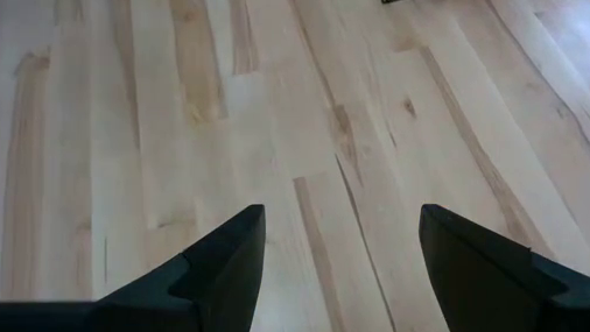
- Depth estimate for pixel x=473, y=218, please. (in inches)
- 12.2 inches.
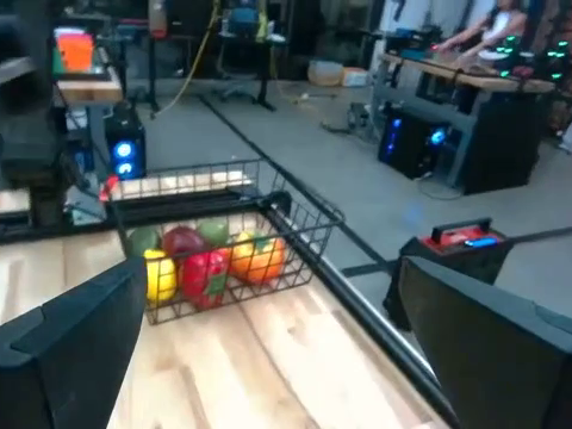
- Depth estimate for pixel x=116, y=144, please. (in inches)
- 78.4 inches.
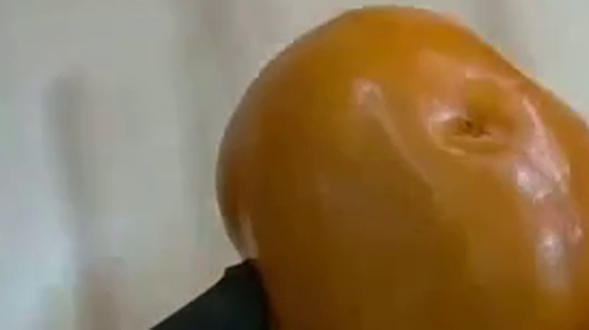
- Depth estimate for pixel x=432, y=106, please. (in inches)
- 3.7 inches.
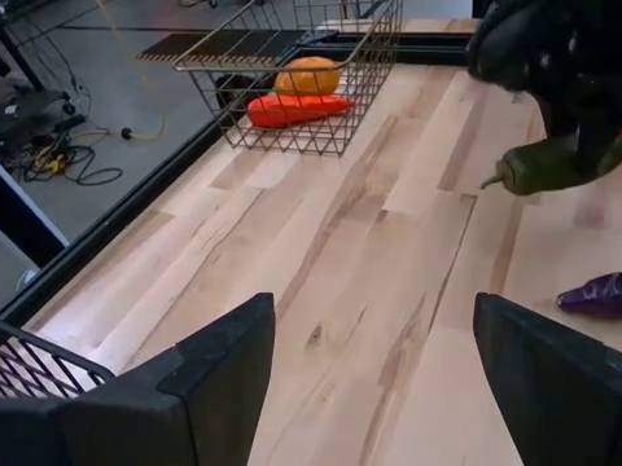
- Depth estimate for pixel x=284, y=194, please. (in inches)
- 18.6 inches.
